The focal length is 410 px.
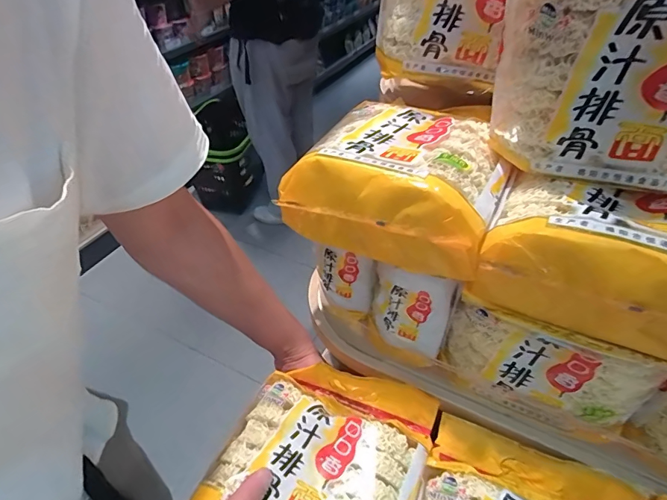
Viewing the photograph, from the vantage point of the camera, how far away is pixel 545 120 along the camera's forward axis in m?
0.33

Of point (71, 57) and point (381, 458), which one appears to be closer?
point (71, 57)

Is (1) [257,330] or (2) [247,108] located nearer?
(1) [257,330]

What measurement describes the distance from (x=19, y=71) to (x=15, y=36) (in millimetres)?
16

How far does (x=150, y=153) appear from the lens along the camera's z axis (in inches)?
13.24

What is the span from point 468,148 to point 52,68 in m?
0.32

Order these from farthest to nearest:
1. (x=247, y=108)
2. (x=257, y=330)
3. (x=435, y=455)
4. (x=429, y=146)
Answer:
(x=247, y=108) → (x=257, y=330) → (x=435, y=455) → (x=429, y=146)

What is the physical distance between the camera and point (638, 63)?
0.27 meters

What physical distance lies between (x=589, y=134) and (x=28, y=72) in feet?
1.22

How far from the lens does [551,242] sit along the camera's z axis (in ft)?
0.99

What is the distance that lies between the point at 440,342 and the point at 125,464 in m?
0.45

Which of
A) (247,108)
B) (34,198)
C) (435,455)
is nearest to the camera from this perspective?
(34,198)

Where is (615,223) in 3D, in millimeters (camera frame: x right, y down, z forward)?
(202, -19, 296)

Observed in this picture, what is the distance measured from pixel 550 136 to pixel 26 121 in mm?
353

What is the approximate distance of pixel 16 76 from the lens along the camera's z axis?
21.3 cm

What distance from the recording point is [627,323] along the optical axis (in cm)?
31.1

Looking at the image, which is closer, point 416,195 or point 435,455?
point 416,195

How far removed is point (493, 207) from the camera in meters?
0.36

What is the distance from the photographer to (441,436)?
0.46 meters

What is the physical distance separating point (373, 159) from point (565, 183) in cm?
16.1

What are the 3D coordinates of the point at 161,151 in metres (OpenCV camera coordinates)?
(-0.142, -0.081, 0.341)

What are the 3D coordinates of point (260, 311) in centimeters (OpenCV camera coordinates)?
(-9.5, 8.0, 54.0)

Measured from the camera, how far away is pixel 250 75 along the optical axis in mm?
1512
